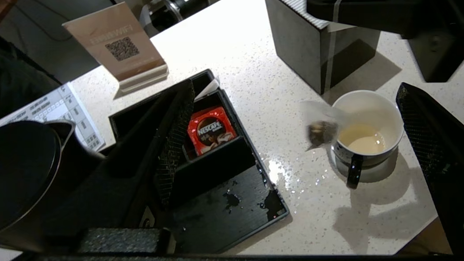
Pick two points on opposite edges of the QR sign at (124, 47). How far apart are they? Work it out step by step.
Actual span: about 4.3 cm
Opposite edges: (111, 53), (134, 44)
Apparent span = sqrt((134 - 111)^2 + (53 - 44)^2) = 25 px
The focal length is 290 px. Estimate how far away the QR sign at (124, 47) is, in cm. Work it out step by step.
Depth = focal length * actual span / apparent span = 290 * 4.3 / 25 = 49.9 cm
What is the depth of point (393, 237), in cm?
37.0
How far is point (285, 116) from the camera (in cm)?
48.4
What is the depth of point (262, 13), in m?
0.618
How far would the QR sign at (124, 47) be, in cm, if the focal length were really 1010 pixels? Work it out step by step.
Depth = focal length * actual span / apparent span = 1010 * 4.3 / 25 = 173.7 cm
